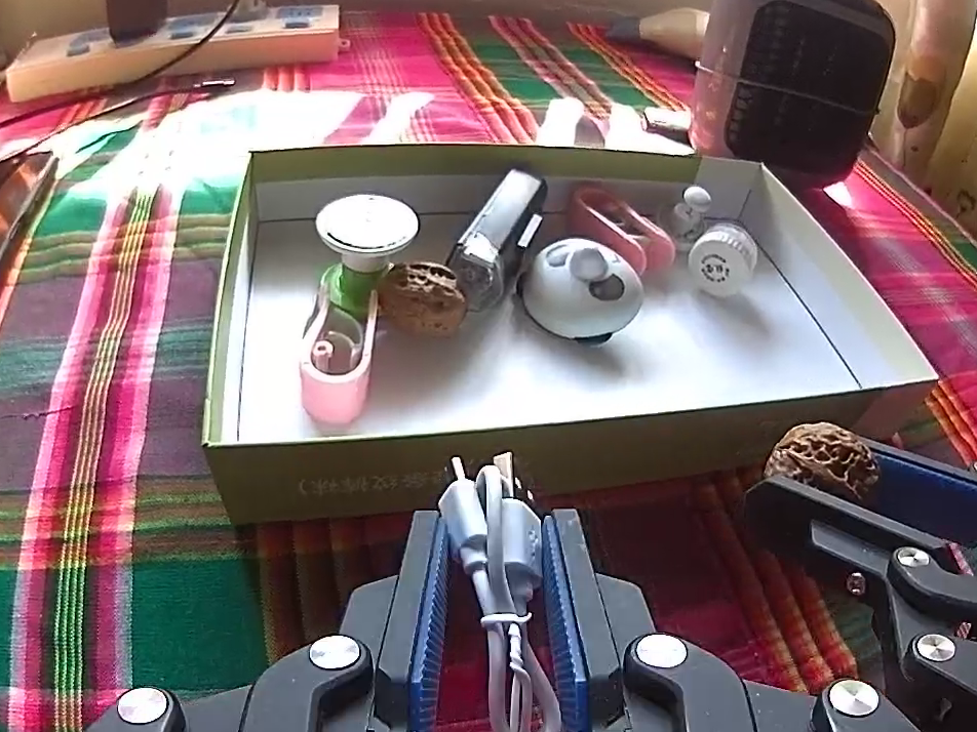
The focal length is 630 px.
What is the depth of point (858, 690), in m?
0.07
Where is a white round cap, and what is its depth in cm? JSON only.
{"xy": [721, 259], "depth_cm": 24.4}
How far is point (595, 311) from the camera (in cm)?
21.5
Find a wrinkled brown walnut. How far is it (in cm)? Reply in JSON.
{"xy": [821, 456], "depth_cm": 13.8}
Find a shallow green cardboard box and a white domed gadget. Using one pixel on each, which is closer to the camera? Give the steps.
Shallow green cardboard box: pixel (545, 460), depth: about 16.2 cm
White domed gadget: pixel (580, 290), depth: about 21.8 cm
Depths: 16.2 < 21.8
Answer: shallow green cardboard box
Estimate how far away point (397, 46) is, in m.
0.43
